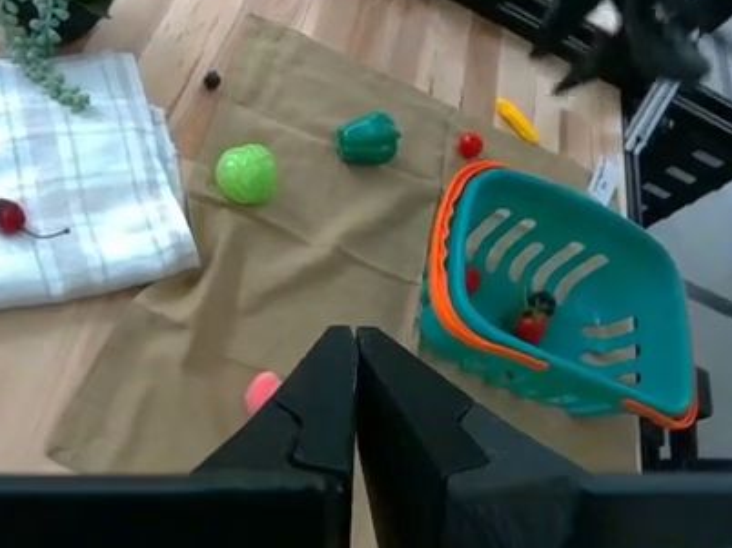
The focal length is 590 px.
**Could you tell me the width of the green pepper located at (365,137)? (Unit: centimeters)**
5.5cm

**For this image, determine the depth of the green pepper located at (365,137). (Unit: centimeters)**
52.3cm

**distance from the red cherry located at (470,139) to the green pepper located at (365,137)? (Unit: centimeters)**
13.8cm

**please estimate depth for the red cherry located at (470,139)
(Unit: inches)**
23.6in

